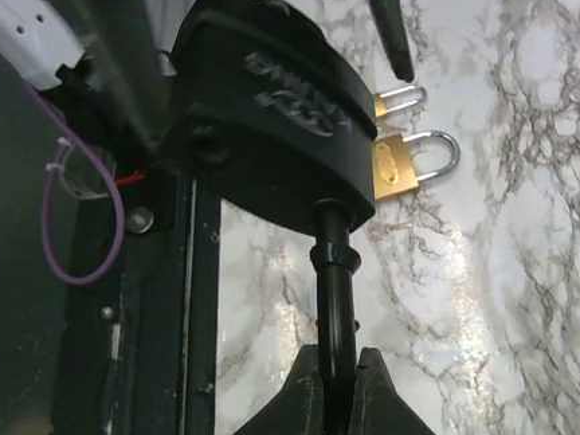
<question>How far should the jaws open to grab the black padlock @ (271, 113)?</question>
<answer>0.055 meters</answer>
